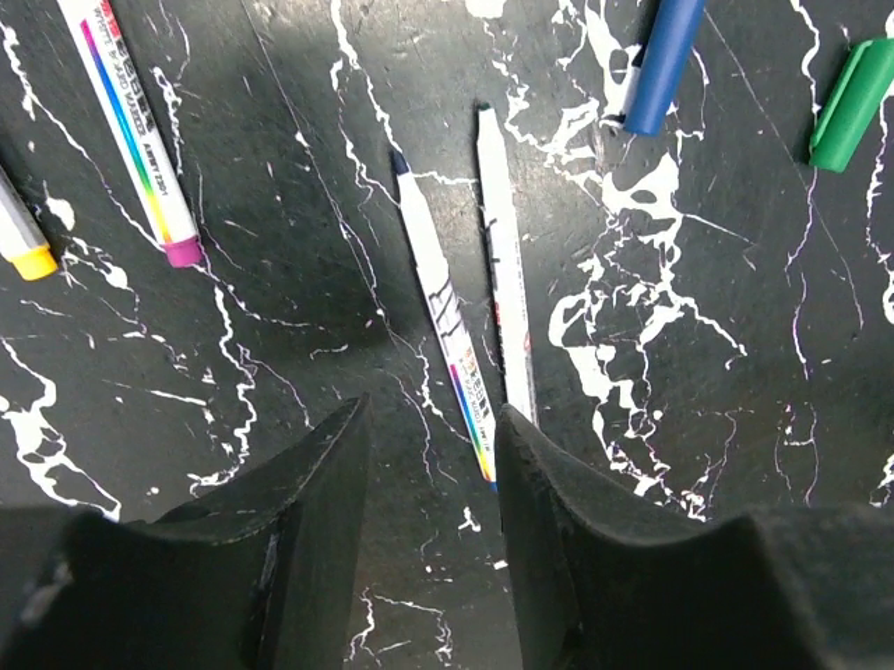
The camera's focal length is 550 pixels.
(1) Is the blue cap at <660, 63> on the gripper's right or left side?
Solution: Right
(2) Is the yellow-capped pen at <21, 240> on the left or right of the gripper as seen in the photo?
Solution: Left
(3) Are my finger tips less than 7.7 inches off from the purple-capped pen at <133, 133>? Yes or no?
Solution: Yes
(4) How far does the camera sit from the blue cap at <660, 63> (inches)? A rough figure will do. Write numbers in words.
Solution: Six inches
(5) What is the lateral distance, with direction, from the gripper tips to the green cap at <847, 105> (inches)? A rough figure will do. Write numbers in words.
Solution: Five inches to the right
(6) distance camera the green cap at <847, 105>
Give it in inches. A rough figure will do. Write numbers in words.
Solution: Seven inches
